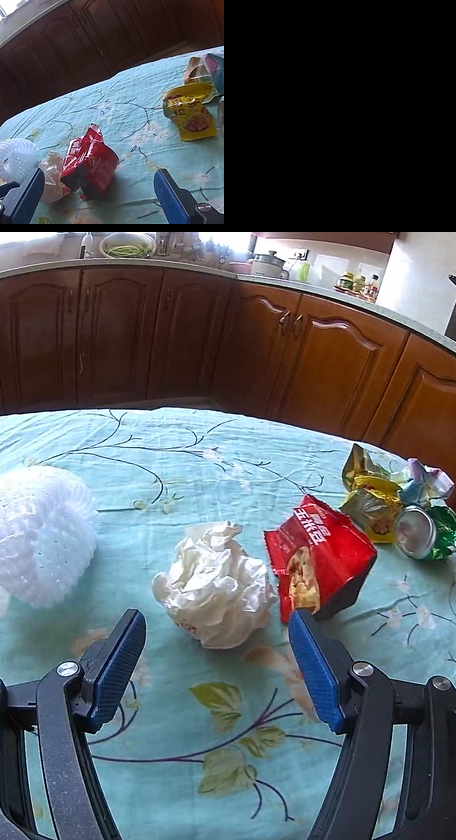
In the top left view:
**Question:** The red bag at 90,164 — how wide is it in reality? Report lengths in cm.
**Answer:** 5.5 centimetres

